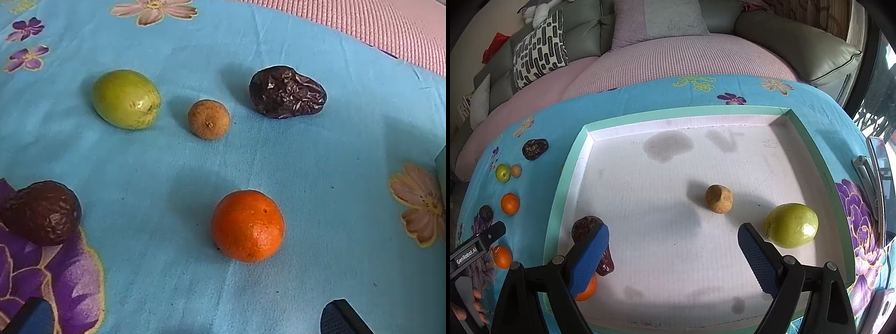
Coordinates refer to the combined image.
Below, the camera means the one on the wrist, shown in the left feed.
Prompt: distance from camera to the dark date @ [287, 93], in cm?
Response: Roughly 19.1 centimetres.

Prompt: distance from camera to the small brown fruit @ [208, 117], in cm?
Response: Roughly 18.8 centimetres.

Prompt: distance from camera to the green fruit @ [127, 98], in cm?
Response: Roughly 18.6 centimetres.

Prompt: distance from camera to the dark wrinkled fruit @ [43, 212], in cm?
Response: Roughly 14.2 centimetres.

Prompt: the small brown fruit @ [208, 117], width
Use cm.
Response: Roughly 2.6 centimetres.

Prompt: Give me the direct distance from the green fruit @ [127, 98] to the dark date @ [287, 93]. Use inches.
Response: Roughly 4.0 inches.

